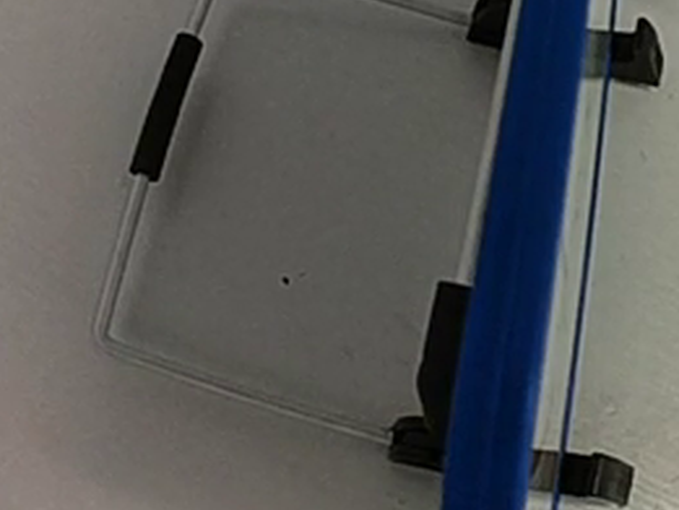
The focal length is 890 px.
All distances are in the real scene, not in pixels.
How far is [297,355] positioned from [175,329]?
4.1cm

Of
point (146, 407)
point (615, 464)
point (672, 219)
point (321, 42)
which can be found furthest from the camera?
point (321, 42)

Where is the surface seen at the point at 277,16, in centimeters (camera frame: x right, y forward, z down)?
(-2.5, 33.0, -9.0)

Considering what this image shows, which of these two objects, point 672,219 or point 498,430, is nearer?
point 498,430

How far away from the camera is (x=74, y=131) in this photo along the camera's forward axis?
31.3 cm

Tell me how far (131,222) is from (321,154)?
0.232ft

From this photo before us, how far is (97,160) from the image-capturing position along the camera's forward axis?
1.014ft

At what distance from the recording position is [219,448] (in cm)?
27.6

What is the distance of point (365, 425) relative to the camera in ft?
0.914

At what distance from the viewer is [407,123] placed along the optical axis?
0.315 m

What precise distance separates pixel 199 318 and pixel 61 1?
0.142m

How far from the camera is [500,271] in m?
0.062

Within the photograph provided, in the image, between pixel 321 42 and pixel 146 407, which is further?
pixel 321 42

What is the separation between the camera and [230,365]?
11.23 inches

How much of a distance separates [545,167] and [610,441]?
23.4 centimetres

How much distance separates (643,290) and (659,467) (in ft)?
0.204

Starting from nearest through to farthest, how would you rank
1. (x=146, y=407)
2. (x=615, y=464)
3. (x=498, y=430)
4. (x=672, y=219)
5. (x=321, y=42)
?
(x=498, y=430), (x=615, y=464), (x=146, y=407), (x=672, y=219), (x=321, y=42)

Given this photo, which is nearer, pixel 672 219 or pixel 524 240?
pixel 524 240

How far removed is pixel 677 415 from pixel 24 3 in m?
0.289

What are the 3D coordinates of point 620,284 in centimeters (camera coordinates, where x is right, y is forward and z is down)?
(9.6, 29.4, 1.1)

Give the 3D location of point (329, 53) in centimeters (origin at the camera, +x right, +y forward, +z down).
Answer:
(-0.5, 32.5, -7.5)

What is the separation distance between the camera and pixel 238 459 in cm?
27.5

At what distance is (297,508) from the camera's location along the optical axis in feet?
0.886
